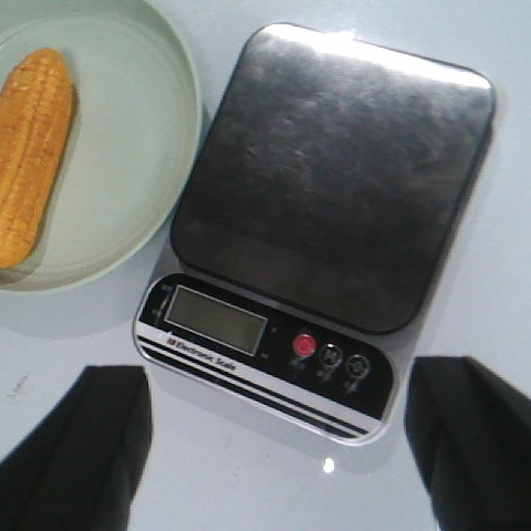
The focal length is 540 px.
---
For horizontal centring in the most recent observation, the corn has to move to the right.
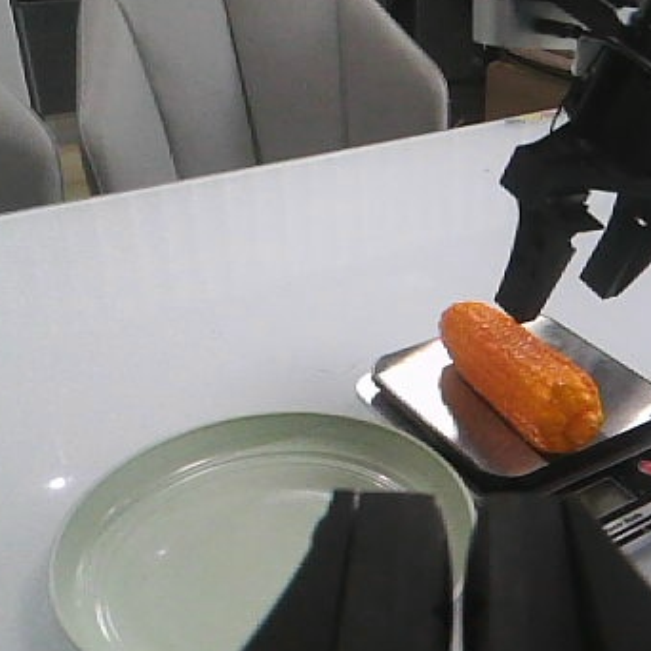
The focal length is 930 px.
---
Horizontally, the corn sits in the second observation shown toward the right.
